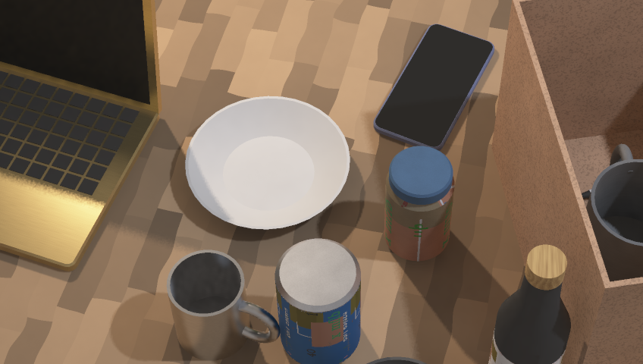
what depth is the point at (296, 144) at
1.37 m
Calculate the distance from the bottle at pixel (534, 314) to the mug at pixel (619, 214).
0.21 m
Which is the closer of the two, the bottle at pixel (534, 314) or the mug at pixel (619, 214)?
the bottle
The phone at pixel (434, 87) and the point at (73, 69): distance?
0.37 m
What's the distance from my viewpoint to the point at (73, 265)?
1.29 m
